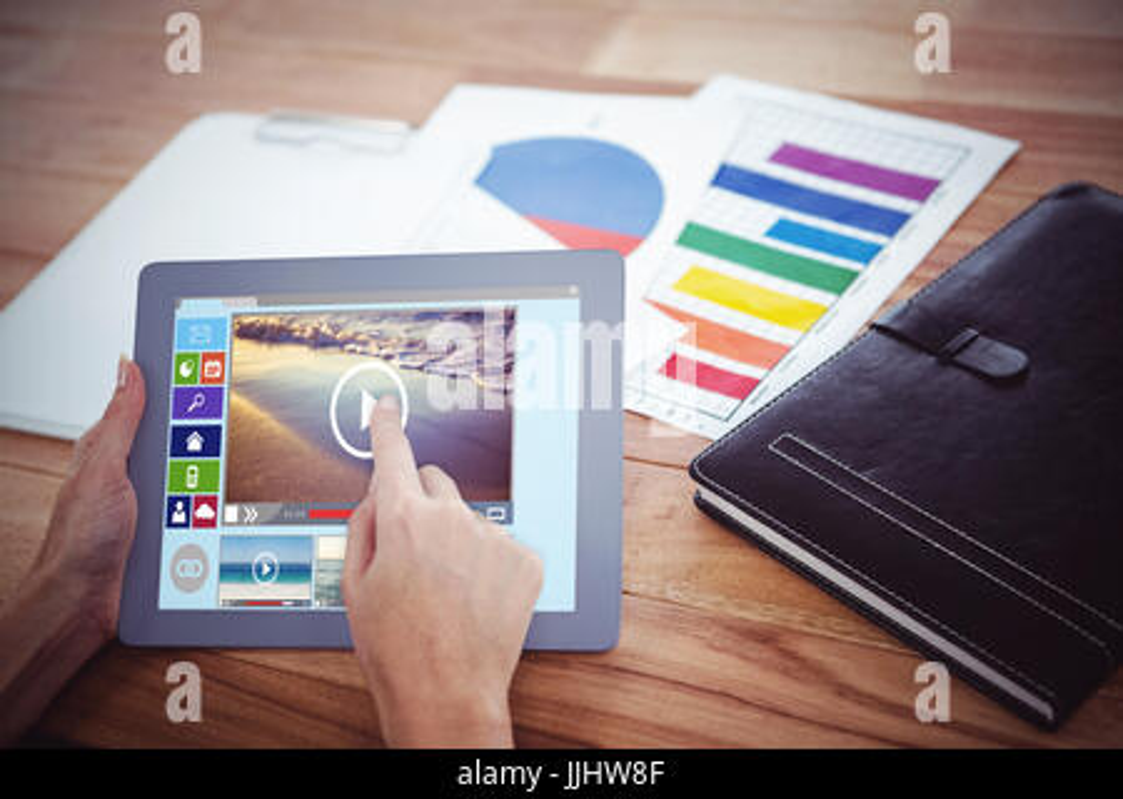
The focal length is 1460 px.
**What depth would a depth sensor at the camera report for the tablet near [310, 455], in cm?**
68.5

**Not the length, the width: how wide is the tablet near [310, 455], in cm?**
18.1

